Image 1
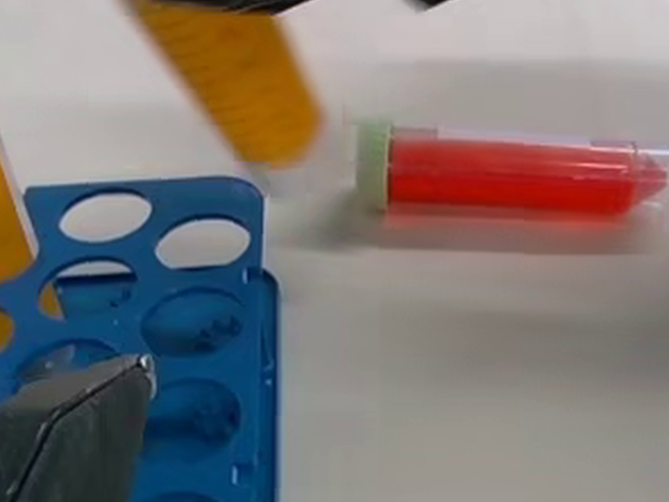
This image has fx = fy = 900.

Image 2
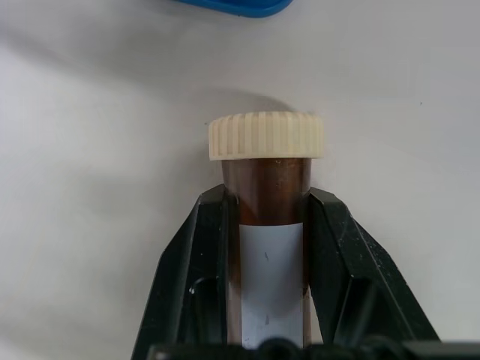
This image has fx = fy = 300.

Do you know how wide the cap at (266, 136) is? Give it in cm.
1.2cm

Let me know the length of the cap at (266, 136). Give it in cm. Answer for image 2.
3.2cm

